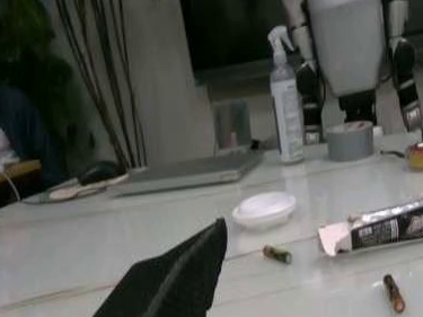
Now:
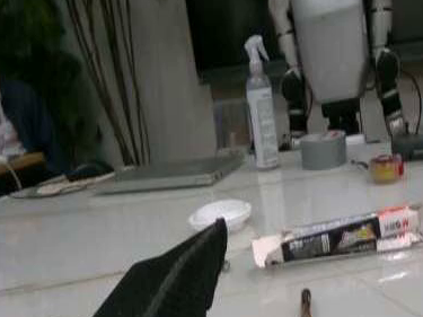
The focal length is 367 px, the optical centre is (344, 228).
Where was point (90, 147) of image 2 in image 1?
[82, 154]
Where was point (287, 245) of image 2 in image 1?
[356, 232]
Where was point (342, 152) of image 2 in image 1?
[369, 143]
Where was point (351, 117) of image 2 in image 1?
[368, 109]
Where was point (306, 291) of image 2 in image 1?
[388, 277]
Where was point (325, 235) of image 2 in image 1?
[394, 220]
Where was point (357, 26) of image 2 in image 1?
[374, 16]
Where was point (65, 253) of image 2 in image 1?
[102, 254]
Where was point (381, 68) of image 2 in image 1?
[398, 58]
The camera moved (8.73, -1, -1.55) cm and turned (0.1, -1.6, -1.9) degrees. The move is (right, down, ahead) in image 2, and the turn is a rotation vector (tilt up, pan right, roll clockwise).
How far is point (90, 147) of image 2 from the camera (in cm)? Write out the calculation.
In image 1: (82, 154)
Lens distortion: small, but non-square pixels can throw off triangulation
Estimated depth ≈ 287.9 cm
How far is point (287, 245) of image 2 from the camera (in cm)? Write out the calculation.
In image 1: (356, 232)
Lens distortion: small
Without the rotation = (356, 232) rotated by (-0.1, 1.6, 1.9) degrees = (366, 233)
Disparity in x = 366 − 287 = 79 px
Pixels from centre = 366 − 344 = 22 px
Depth = (focal length × move right − pixels from centre × move ahead) / disparity = (367 × 8.73 − 22 × (-1.55)) / 79 = (3203.91 − (-34.1)) / 79 = 3238.01 / 79 = 41.0 cm
